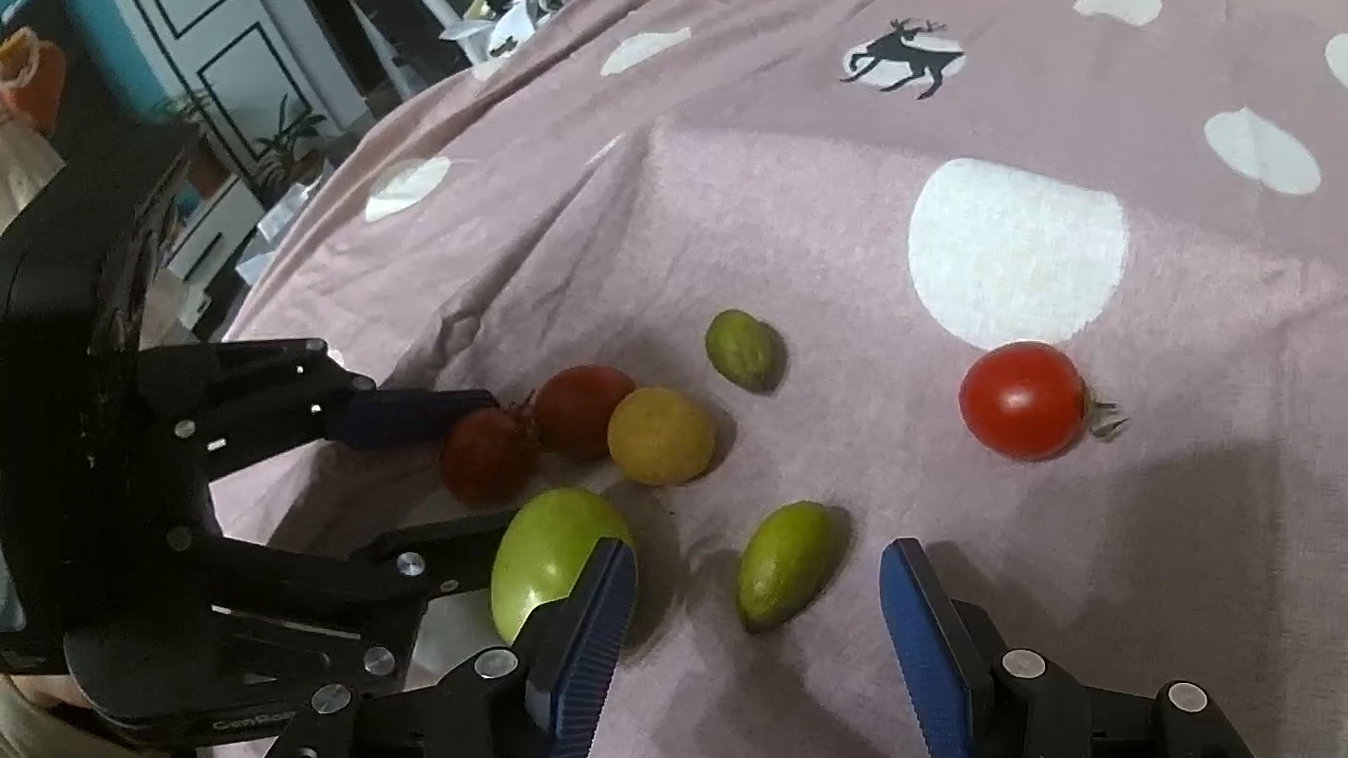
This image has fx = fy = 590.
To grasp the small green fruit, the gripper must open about 2.0 cm.
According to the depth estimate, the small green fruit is 12.6 cm from the camera.
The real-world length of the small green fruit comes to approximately 3.3 cm.
